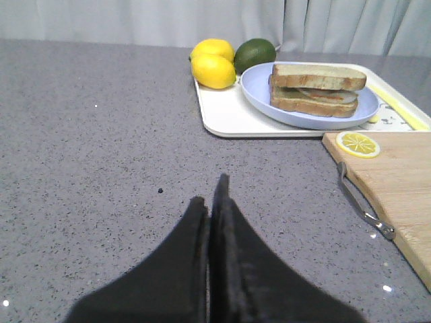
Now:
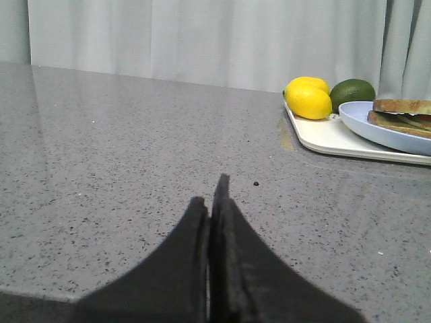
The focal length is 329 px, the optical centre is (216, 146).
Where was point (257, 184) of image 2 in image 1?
[161, 190]
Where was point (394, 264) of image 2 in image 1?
hidden
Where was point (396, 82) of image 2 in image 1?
[298, 30]
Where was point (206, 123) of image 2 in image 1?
[111, 109]
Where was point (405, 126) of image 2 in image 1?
[296, 97]
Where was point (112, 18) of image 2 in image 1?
out of view
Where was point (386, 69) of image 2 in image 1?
[289, 18]
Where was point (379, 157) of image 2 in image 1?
[272, 136]
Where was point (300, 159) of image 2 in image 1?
[203, 148]
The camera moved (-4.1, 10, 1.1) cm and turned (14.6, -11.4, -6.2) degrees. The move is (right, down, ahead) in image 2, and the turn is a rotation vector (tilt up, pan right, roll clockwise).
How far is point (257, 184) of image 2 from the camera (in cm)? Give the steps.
Same point in image 1: (161, 190)
Lens distortion: small
Without the rotation = (161, 190) rotated by (-14.6, 11.4, 6.2) degrees = (216, 276)
Parallax in y = 276 − 184 = 92 px
Pixels from centre = 276 − 146 = 130 px
Depth = (focal length × move down − pixels from centre × move ahead) / parallax = (329 × 10 − 130 × 1.1) / 92 = (3290 − 143) / 92 = 3147 / 92 = 34.2 cm
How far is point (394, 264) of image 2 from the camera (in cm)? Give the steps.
Same point in image 1: hidden, so can't triangulate
Depth by eye ≈ 24.3 cm
